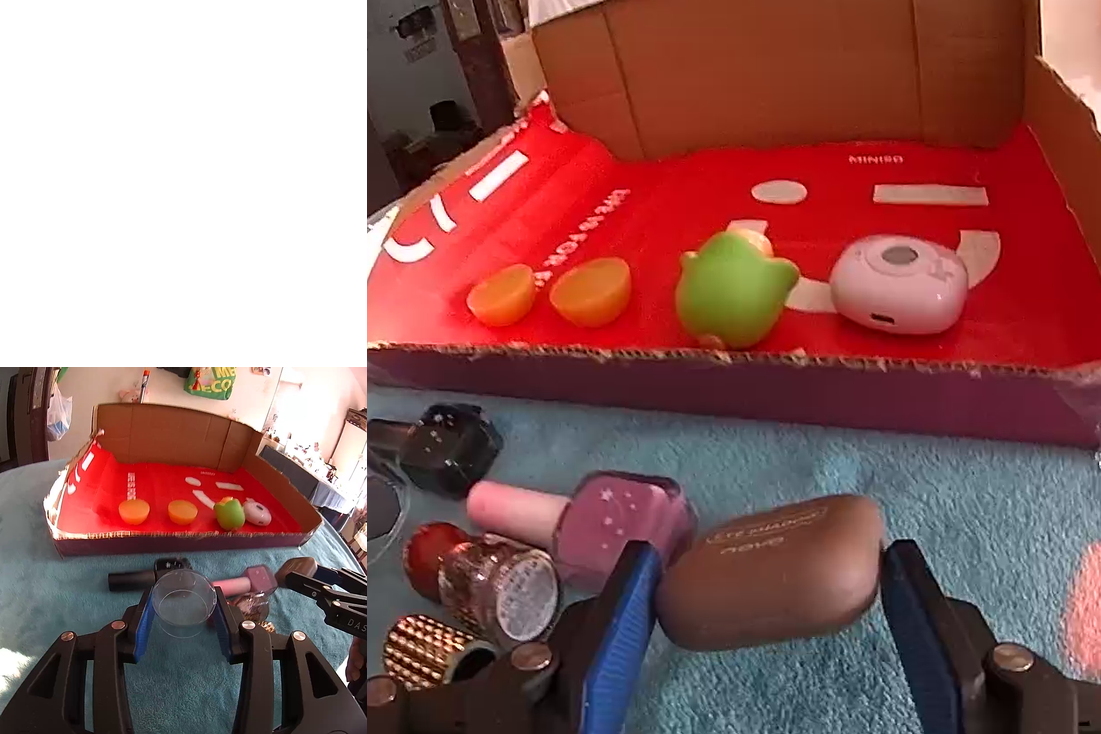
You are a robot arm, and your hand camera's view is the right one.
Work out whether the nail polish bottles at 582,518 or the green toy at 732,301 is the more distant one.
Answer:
The green toy
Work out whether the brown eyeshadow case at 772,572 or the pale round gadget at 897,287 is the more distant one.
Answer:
The pale round gadget
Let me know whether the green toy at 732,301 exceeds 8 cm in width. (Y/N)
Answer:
N
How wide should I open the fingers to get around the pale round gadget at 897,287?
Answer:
Around 5 cm
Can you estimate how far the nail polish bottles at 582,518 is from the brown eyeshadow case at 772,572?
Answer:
Around 7 cm
